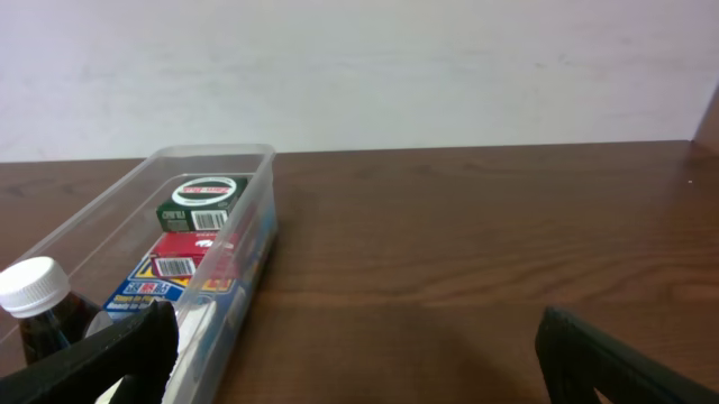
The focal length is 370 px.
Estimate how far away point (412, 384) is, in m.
0.256
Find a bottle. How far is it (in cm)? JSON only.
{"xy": [58, 318], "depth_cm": 20.4}
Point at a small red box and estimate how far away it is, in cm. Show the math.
Pixel: (178, 251)
Edges: (183, 232), (183, 277)
Span in pixels = 277 − 232 = 45 px
Real span ≈ 3.8 cm
Depth = focal length × real span / span in pixels = 370 × 3.8 / 45 = 31.2 cm
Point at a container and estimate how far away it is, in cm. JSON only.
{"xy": [103, 240], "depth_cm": 30.0}
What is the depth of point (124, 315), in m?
0.278
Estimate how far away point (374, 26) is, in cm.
50.2
